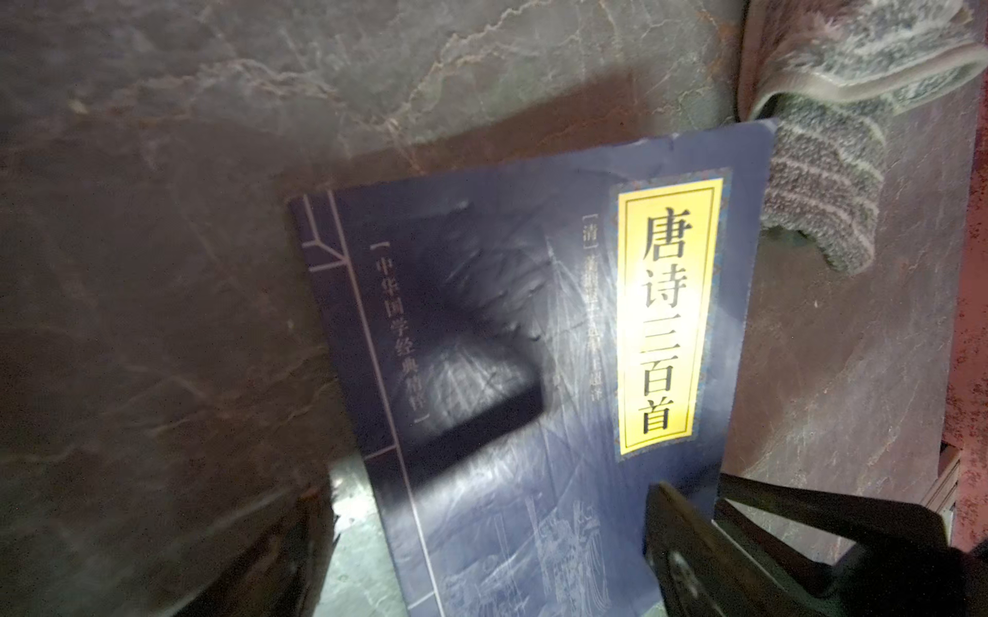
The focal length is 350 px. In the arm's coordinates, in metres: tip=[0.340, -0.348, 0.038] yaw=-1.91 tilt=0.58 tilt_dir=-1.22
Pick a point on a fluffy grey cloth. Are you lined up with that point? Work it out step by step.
Fluffy grey cloth: at (842, 62)
Going straight down, the gripper lands at: (469, 474)
Gap right in the image ≈ 0.134 m
Gap up in the image ≈ 0.128 m
Image right, in the arm's axes = (cos(yaw), sin(yaw)) = (cos(-1.91), sin(-1.91)) = (-0.333, -0.943)
Image up, in the arm's axes = (-sin(yaw), cos(yaw)) = (0.943, -0.333)
Move = gap right · image right + gap up · image up = 0.134 · (-0.333, -0.943) + 0.128 · (0.943, -0.333) = (0.076, -0.169) m
Goal = tip + move = (0.340, -0.348) + (0.076, -0.169) = (0.416, -0.517) m
Length of the move = √(0.076² + (-0.169)²) = 0.185 m
Lined up (within 0.02 m)? 0.185 ≥ 0.02, so no
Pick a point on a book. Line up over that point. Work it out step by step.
Book: at (533, 294)
Going straight down, the gripper lands at: (469, 474)
Gap right in the image ≈ 0.017 m
Gap up in the image ≈ 0.053 m
Image right, in the arm's axes = (cos(yaw), sin(yaw)) = (cos(-1.91), sin(-1.91)) = (-0.333, -0.943)
Image up, in the arm's axes = (-sin(yaw), cos(yaw)) = (0.943, -0.333)
Move = gap right · image right + gap up · image up = 0.017 · (-0.333, -0.943) + 0.053 · (0.943, -0.333) = (0.044, -0.034) m
Goal = tip + move = (0.340, -0.348) + (0.044, -0.034) = (0.384, -0.382) m
Length of the move = √(0.044² + (-0.034)²) = 0.056 m
Lined up to begin with (within 0.02 m)? 0.056 ≥ 0.02, so no
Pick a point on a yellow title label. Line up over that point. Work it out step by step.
Yellow title label: at (667, 219)
Going straight down, the gripper lands at: (469, 474)
Gap right in the image ≈ 0.056 m
Gap up in the image ≈ 0.073 m
Image right, in the arm's axes = (cos(yaw), sin(yaw)) = (cos(-1.91), sin(-1.91)) = (-0.333, -0.943)
Image up, in the arm's axes = (-sin(yaw), cos(yaw)) = (0.943, -0.333)
Move = gap right · image right + gap up · image up = 0.056 · (-0.333, -0.943) + 0.073 · (0.943, -0.333) = (0.050, -0.077) m
Goal = tip + move = (0.340, -0.348) + (0.050, -0.077) = (0.390, -0.425) m
Length of the move = √(0.050² + (-0.077)²) = 0.092 m
Lined up to begin with (within 0.02 m)? 0.092 ≥ 0.02, so no
